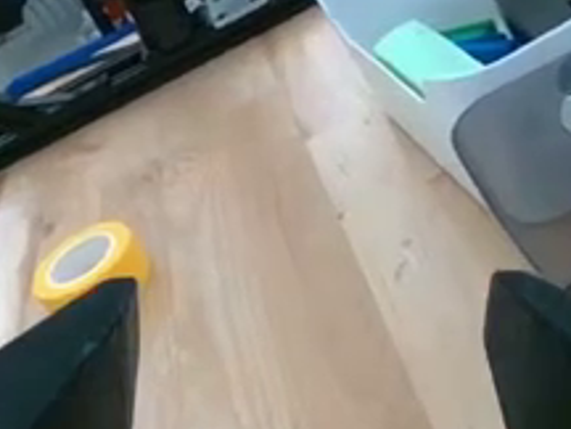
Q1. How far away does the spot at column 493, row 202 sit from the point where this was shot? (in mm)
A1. Roughly 295 mm from the viewpoint.

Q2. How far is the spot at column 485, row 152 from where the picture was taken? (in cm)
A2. It's 29.5 cm away.

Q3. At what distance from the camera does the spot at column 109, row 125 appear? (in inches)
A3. Approximately 26.8 in.

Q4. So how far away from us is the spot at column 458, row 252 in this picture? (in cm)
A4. Looks like 37.1 cm.

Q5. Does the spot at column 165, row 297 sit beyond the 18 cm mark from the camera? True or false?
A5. True

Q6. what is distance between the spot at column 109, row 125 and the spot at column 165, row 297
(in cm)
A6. ~27.5 cm

